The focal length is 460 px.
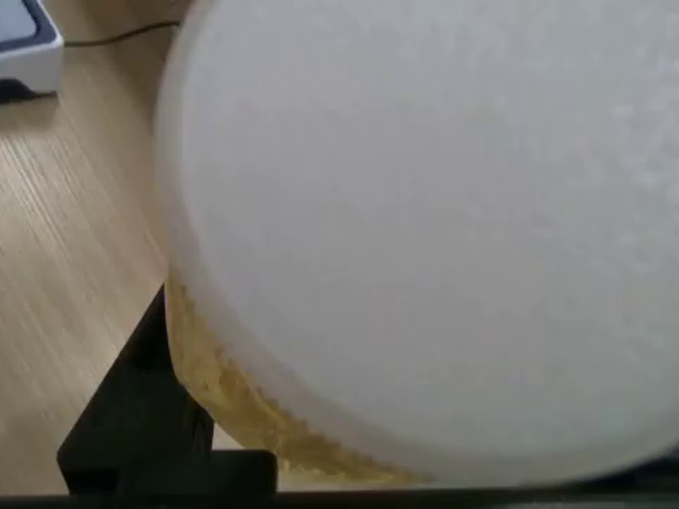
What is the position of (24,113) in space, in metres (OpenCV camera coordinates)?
(-0.289, -0.129, 0.399)

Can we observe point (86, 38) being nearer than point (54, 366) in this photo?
No

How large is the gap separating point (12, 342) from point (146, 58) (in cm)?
34.4

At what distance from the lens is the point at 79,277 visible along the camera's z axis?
377mm

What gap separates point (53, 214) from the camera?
1.253ft

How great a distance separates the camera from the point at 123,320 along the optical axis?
0.39 meters

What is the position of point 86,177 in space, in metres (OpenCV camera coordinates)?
(-0.236, -0.072, 0.413)

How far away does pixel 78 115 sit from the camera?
432 mm

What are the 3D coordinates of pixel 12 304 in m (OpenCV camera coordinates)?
(-0.255, 0.039, 0.339)

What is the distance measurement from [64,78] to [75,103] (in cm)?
3.0

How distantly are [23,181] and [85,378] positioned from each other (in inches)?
7.04

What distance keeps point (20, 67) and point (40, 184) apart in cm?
9.8

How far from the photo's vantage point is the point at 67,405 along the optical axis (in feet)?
1.10

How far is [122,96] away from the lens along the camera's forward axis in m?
0.47

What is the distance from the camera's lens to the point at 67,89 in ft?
1.42

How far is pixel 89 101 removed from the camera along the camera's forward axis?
44.5 cm

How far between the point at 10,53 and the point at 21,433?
29.5 centimetres

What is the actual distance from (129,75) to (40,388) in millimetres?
336

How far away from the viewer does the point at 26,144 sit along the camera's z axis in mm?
390
